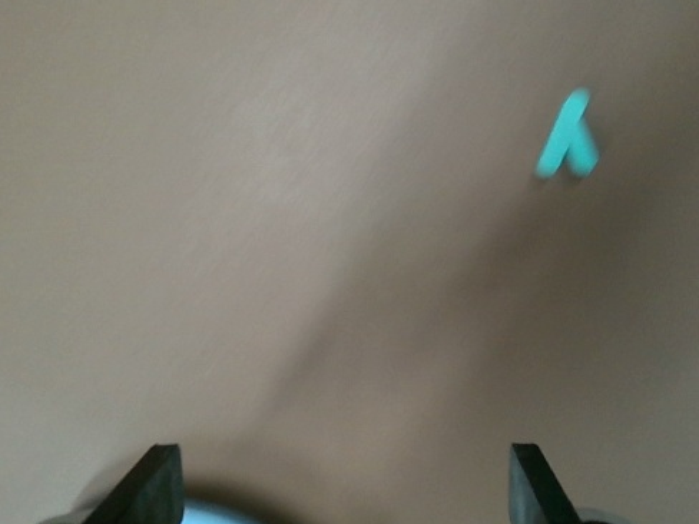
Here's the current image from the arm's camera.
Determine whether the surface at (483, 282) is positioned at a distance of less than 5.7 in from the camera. No
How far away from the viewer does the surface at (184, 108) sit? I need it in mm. 249 mm
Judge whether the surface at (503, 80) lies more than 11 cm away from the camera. Yes
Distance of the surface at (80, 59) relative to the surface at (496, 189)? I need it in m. 0.19 m
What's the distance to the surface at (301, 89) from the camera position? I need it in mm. 240 mm
